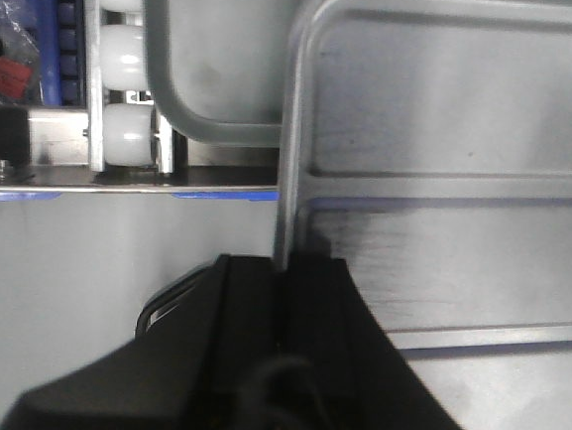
**Which one is closer up, the spot at column 302, row 205 or the spot at column 177, row 58?
(a) the spot at column 177, row 58
(b) the spot at column 302, row 205**
b

**Please report the distance between the lens and the spot at column 566, row 264.
(a) 15.1 cm
(b) 3.3 cm
(c) 7.1 cm**
a

**Which is at a greater distance from the camera, the spot at column 316, row 297 or the spot at column 26, row 315?
(a) the spot at column 26, row 315
(b) the spot at column 316, row 297**
a

**Tell me the distance between the spot at column 566, row 264 and the spot at column 527, row 95.
(a) 2.8 cm
(b) 5.5 cm**
b

**need distance the spot at column 402, row 184 to the spot at column 26, row 315
(a) 97.0 cm
(b) 176.0 cm**
a

**Guess how far the spot at column 402, row 184 is from the lens.
(a) 5.9 cm
(b) 2.7 cm
(c) 12.7 cm**
c

**Say the depth of the spot at column 527, row 95.
(a) 27.6 cm
(b) 6.0 cm
(c) 12.9 cm**
c

